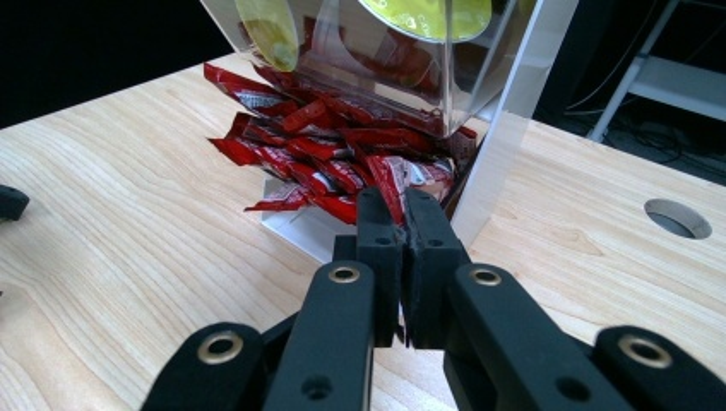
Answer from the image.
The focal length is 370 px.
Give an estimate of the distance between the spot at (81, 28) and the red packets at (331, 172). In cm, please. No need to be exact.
~87 cm.
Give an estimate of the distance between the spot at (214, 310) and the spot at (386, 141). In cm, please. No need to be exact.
~15 cm.
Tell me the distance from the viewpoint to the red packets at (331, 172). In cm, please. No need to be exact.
~17 cm.
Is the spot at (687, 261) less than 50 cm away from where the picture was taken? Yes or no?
Yes.
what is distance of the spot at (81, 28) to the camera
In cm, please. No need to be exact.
~75 cm.
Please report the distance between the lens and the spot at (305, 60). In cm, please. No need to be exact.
~16 cm.
